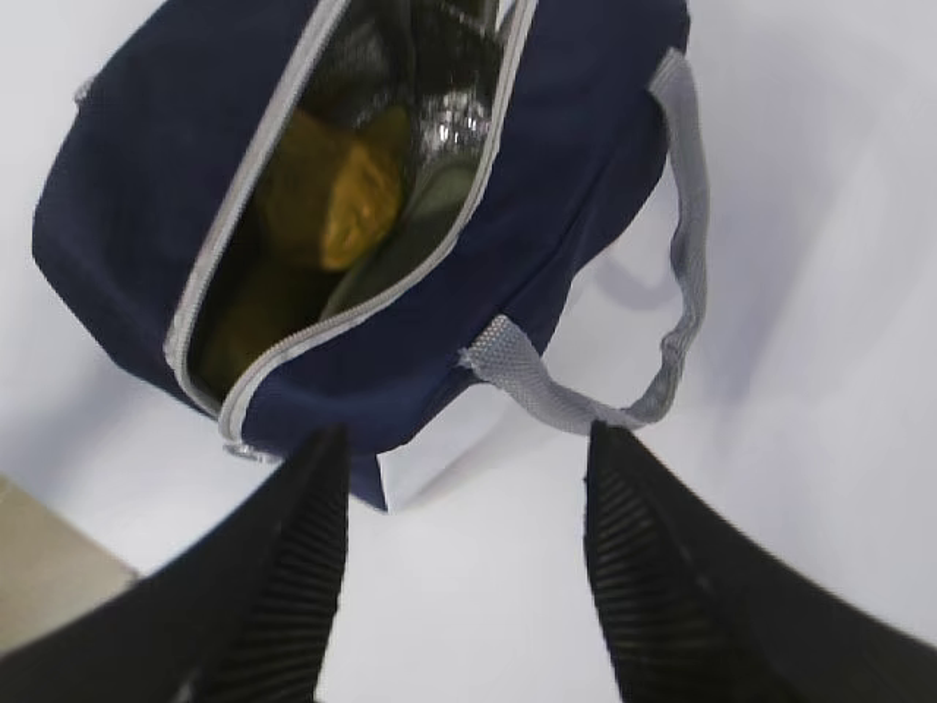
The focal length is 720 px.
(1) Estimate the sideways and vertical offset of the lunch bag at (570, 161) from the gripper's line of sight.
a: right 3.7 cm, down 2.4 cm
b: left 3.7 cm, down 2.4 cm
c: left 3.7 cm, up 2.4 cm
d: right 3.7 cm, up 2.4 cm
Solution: d
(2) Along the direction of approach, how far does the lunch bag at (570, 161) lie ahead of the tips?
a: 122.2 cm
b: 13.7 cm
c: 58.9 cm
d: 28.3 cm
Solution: b
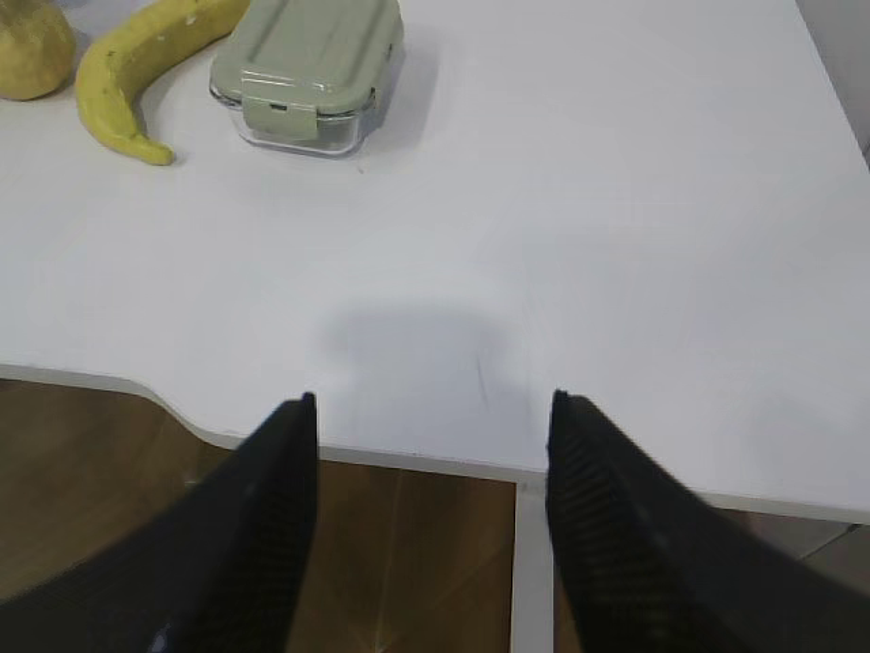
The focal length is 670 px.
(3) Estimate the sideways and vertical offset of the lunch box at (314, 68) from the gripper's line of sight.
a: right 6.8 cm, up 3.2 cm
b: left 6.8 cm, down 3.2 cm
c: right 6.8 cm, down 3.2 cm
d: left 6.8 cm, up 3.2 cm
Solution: d
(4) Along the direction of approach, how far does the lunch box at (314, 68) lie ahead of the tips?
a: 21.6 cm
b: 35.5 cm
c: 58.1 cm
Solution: b
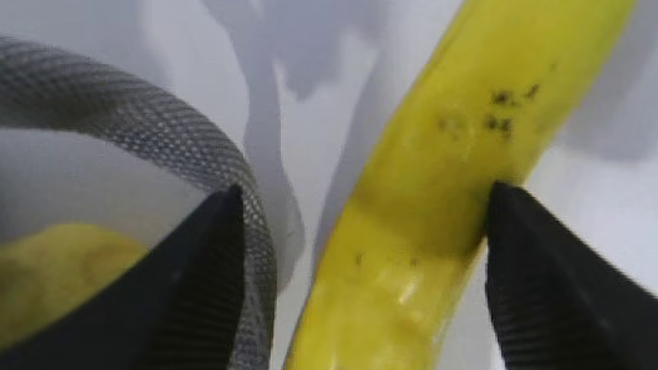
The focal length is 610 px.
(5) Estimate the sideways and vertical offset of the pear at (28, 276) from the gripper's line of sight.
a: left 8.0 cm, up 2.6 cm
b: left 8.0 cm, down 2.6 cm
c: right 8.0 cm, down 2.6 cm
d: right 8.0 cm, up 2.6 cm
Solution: b
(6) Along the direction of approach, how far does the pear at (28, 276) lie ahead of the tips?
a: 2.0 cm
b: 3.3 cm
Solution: a
